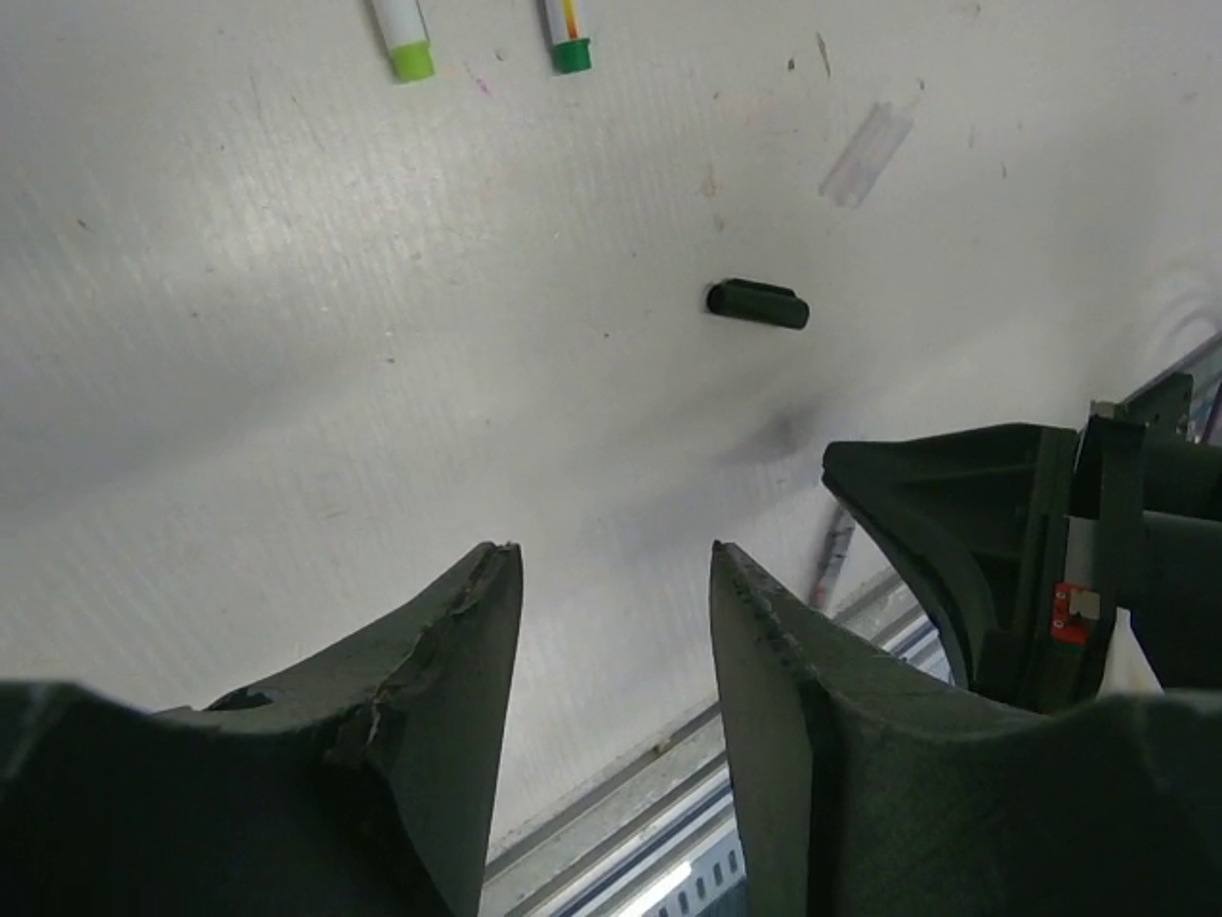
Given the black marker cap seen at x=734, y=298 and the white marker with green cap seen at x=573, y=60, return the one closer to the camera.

Should be the white marker with green cap.

